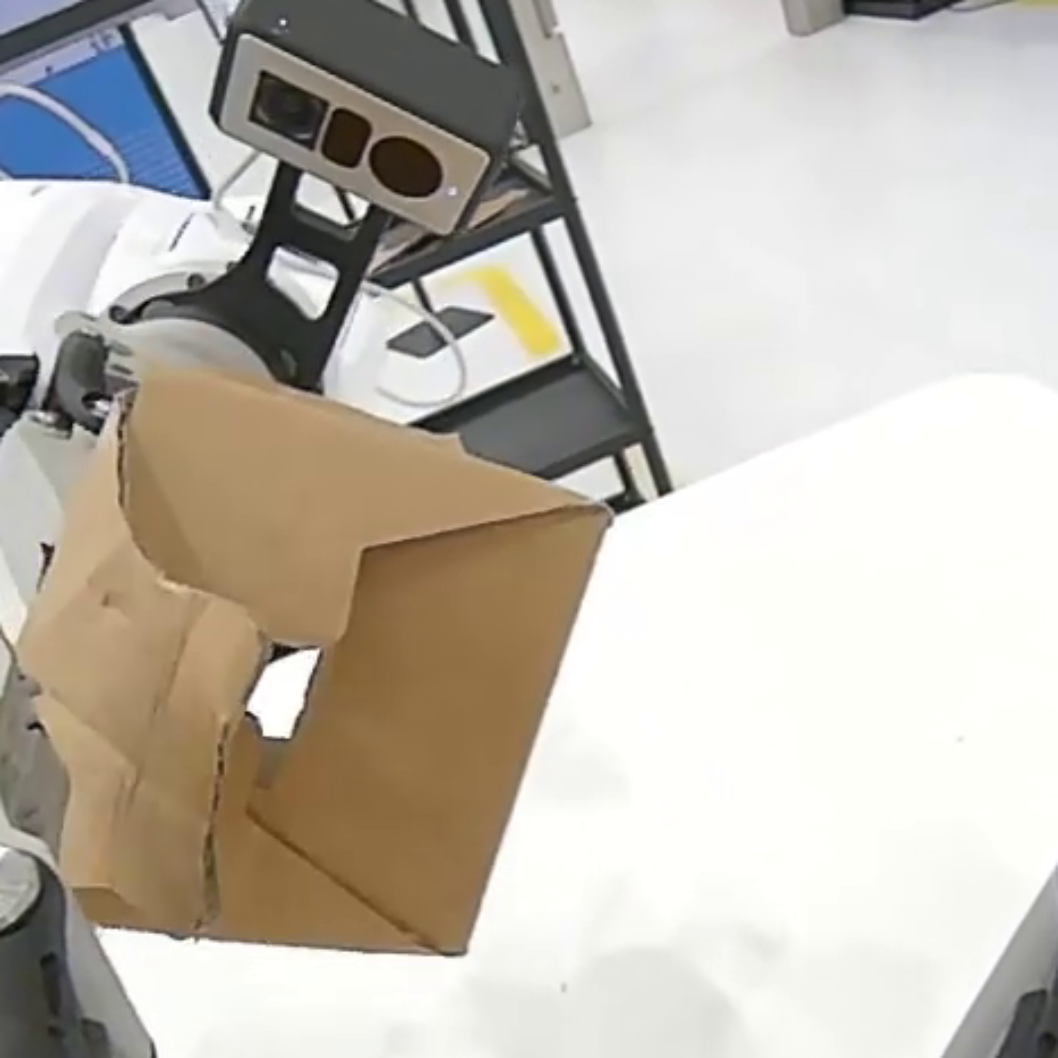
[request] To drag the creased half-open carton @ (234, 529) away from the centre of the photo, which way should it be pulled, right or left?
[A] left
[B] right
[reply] A
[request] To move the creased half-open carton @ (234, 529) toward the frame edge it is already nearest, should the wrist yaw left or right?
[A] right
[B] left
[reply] A
